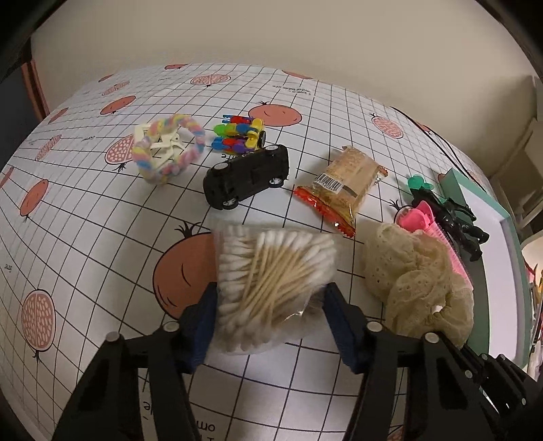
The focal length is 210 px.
Can you measure the spot at pixel column 116, row 123 to the spot at pixel column 167, row 88? Answer in centimeters. Just the number. Answer: 11.6
Which one is deeper in the image, the spot at pixel column 116, row 123 or the spot at pixel column 270, row 327? Answer: spot at pixel column 116, row 123
Report the depth value at the spot at pixel column 231, row 361. Answer in centimeters. Just the number. Answer: 10.1
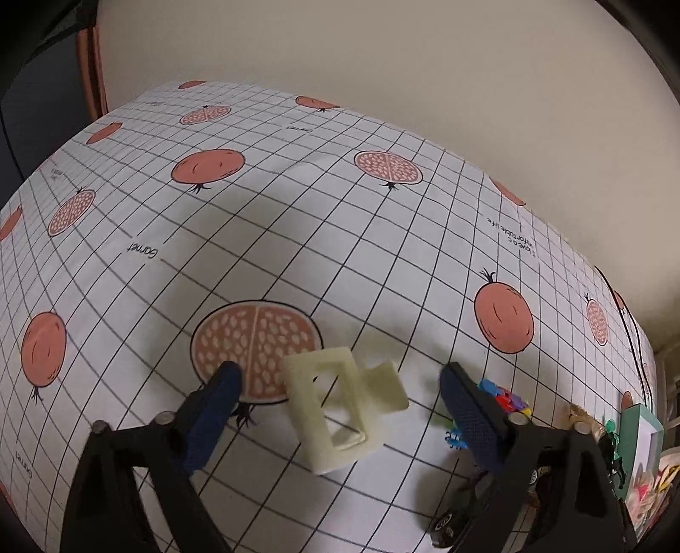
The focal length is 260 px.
Can you measure the spot at pixel column 364, row 112 to the spot at pixel column 431, row 335? Answer in centimeters. Just the number. Answer: 29.5
Which one is deeper in the image, the spot at pixel column 531, row 180 or the spot at pixel column 179, row 352? Answer: spot at pixel column 531, row 180
Report the depth value at the spot at pixel column 364, row 112. Answer in centimeters. Just the number. Answer: 28.2
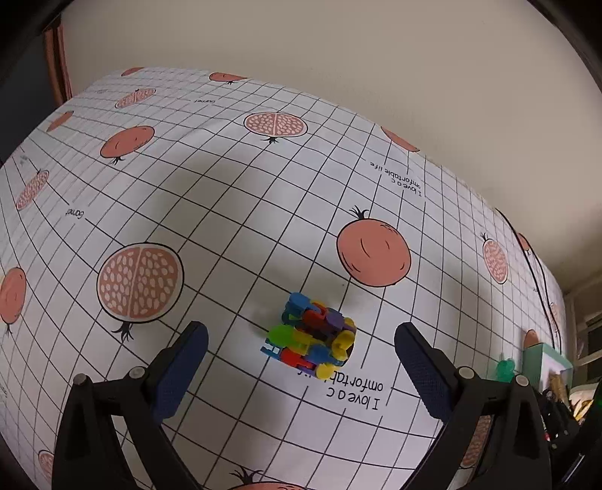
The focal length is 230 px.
Can you measure the spot at pixel column 259, row 227 to the spot at pixel column 477, row 187? Answer in centimeters. Just the number. Answer: 34.0
Which one is deeper in the image, the spot at pixel column 477, row 187 or the spot at pixel column 379, row 389? Answer: spot at pixel column 477, row 187
Report the depth value at the spot at pixel column 177, row 249. Answer in centimeters. Just the number. Answer: 13.6
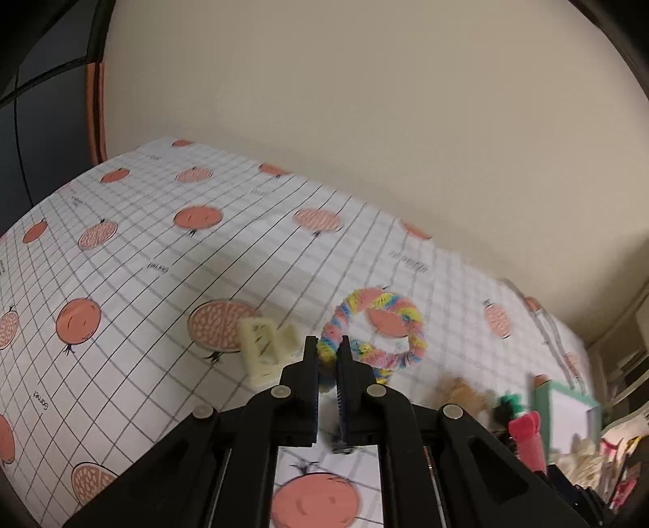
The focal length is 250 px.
Can you measure the spot at pixel column 190, row 403 to the spot at pixel column 221, row 332? Answer in centimeters. Just the number. Answer: 6.9
Which one is deeper in the image, the spot at pixel column 436, row 321 or the spot at pixel column 332, row 159? Answer: spot at pixel column 332, row 159
Report the depth value at the spot at pixel column 315, row 192. Answer in centimeters. Just the number. Answer: 39.7
